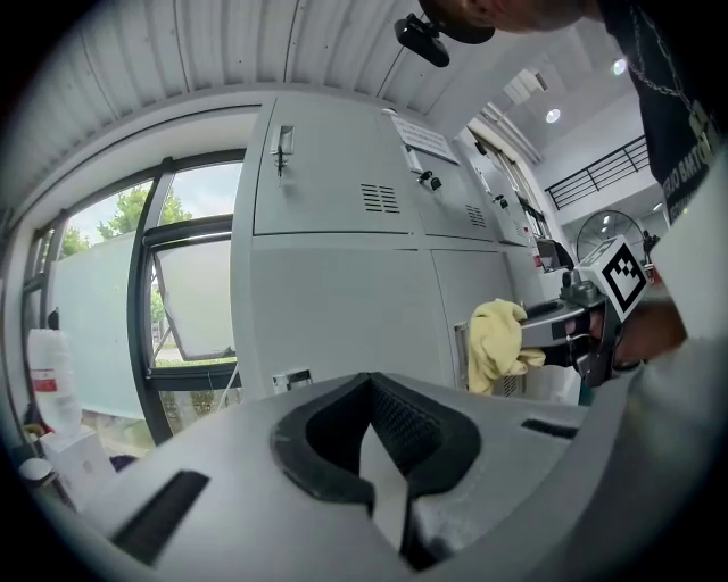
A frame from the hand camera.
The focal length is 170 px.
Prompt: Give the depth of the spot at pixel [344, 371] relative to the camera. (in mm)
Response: 203 mm

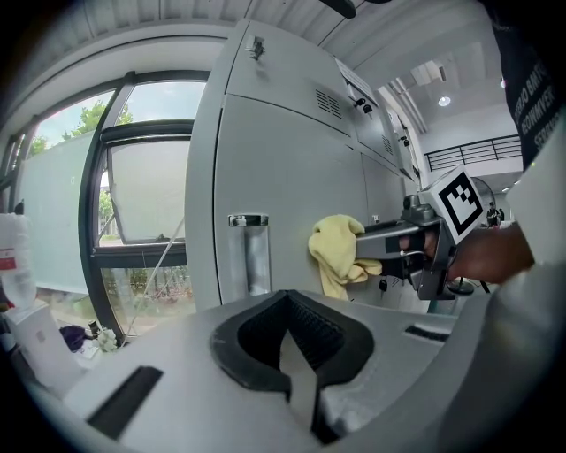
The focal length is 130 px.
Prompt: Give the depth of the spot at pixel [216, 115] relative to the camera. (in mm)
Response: 131 mm

